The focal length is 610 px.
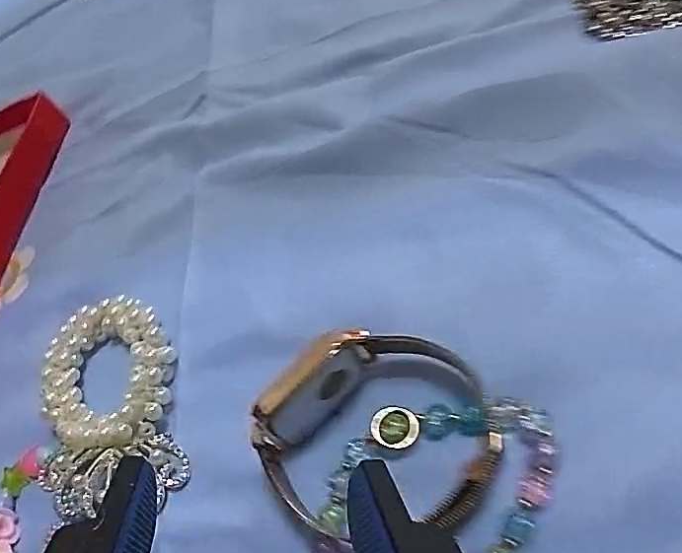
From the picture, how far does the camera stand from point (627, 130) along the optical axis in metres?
0.179

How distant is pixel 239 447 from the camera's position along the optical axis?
0.562ft

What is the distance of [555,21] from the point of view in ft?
0.747

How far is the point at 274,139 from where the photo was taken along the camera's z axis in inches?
9.52

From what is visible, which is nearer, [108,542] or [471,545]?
[108,542]

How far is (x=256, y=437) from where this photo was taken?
164 millimetres

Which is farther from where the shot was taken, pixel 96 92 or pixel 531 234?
pixel 96 92

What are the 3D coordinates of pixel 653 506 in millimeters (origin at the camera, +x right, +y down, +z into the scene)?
(75, 51, 121)

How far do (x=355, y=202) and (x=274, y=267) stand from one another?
0.035m

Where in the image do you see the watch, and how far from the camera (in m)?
(318, 394), 0.161 m

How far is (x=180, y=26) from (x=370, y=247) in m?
0.218

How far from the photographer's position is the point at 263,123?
0.251m

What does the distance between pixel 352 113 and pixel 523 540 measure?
0.167 m

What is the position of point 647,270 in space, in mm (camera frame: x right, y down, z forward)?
(86, -3, 155)

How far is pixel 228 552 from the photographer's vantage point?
15.3cm

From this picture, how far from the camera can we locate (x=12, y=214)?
27.6 centimetres

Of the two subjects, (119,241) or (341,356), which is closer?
(341,356)

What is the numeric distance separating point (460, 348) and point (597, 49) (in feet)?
0.442
